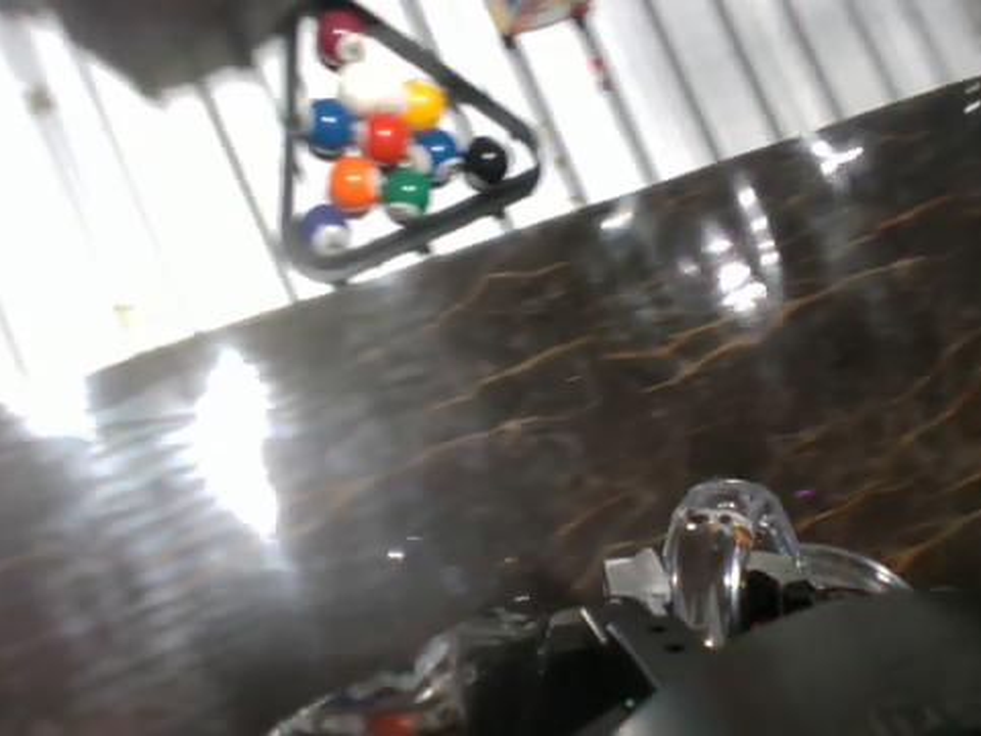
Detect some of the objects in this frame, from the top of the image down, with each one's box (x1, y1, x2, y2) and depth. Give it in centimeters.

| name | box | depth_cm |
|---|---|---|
| billiard ball | [337, 61, 407, 117] | 44.1 |
| billiard ball | [403, 80, 446, 131] | 44.8 |
| billiard ball | [300, 98, 354, 157] | 43.2 |
| billiard ball | [358, 112, 409, 166] | 43.9 |
| billiard ball | [409, 129, 462, 186] | 44.5 |
| billiard ball | [464, 137, 509, 190] | 45.5 |
| billiard ball | [329, 155, 380, 217] | 43.1 |
| billiard ball | [382, 170, 431, 223] | 43.8 |
| billiard ball | [294, 204, 352, 256] | 42.1 |

